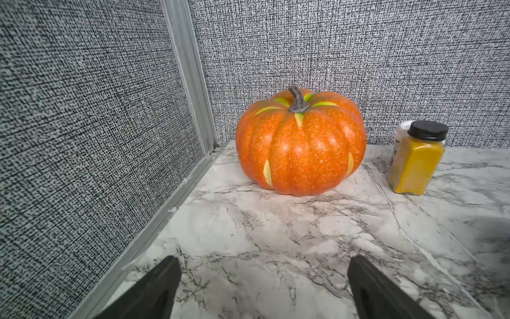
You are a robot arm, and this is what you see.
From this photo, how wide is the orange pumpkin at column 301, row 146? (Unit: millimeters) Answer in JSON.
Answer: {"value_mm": 188}
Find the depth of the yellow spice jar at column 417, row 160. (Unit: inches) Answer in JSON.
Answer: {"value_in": 10}
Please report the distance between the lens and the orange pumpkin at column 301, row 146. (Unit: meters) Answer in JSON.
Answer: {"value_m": 0.24}
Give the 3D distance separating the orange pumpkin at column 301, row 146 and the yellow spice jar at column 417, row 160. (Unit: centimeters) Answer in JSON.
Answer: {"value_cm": 17}
